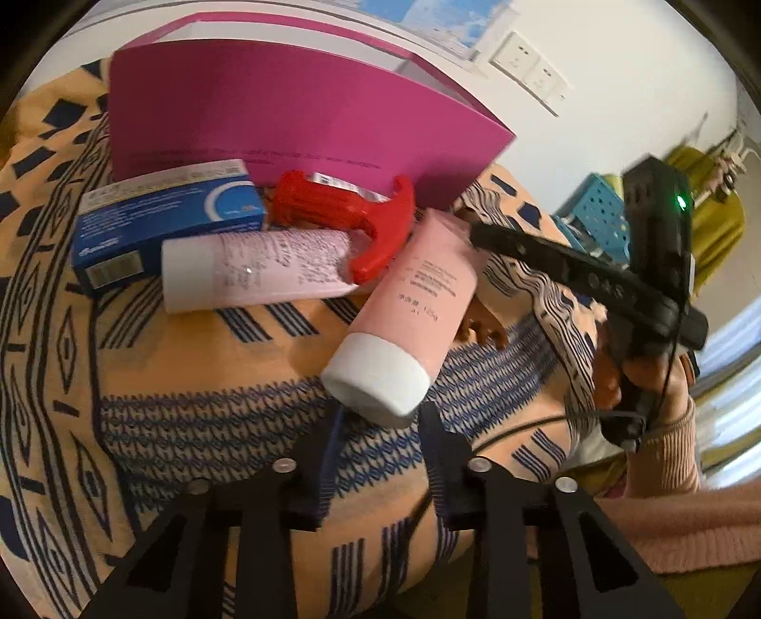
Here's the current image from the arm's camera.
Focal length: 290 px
Which side of the image would the blue carton @ (x=207, y=201) move toward on its way to the salmon-pink tube @ (x=381, y=370), the left or the right?
[a] left [b] right

[b] right

Is the salmon-pink tube @ (x=381, y=370) narrow enough for the jaws at an opening of 9 centimeters?
[a] No [b] Yes

[b] Yes

which way does the blue carton @ (x=207, y=201) move in the image to get to the pink box @ (x=281, y=108), up or down?
[a] up [b] down

[a] up

In the frame, which way do you look from the salmon-pink tube @ (x=381, y=370) to find the pink box @ (x=281, y=108): down or up?
[a] up [b] down

[a] up

In terms of the image's left and right, which way does the salmon-pink tube @ (x=381, y=370) go to reach the small white tube @ (x=233, y=269)?
[a] left [b] right

[a] left

